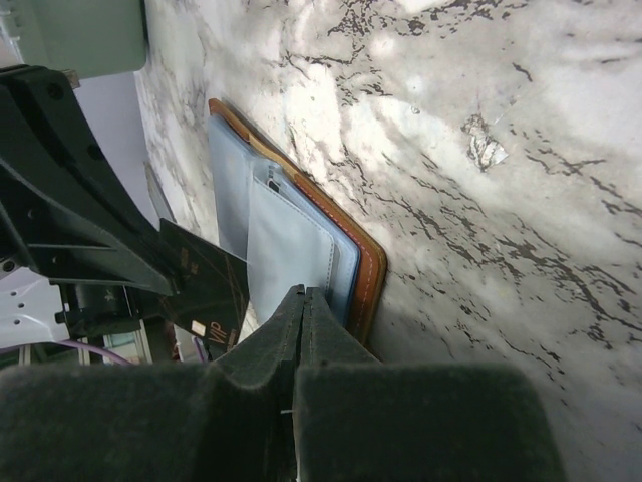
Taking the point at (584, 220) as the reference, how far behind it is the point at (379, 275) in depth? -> 55 mm.
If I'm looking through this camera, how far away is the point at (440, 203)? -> 94 mm.
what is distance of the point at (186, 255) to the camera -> 212 mm.
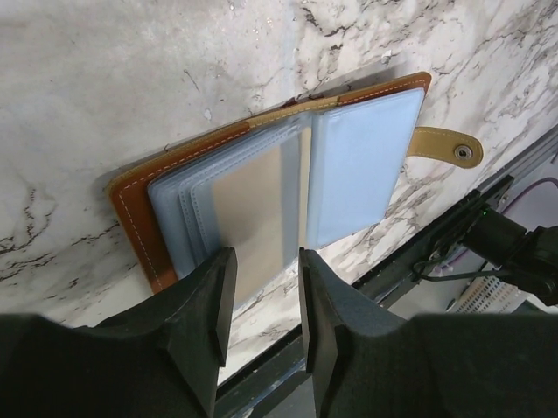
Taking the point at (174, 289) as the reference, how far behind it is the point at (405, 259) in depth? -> 305 mm.
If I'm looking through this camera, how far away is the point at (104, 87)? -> 97 mm.
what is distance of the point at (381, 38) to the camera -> 158 mm.
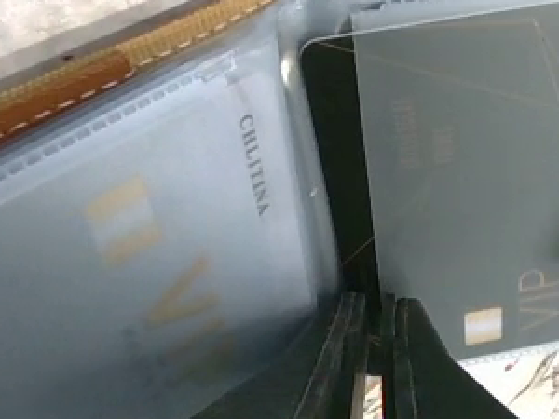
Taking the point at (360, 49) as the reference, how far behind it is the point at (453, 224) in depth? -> 20 mm.
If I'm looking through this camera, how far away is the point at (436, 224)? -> 133 mm.
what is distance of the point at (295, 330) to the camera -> 128 mm.
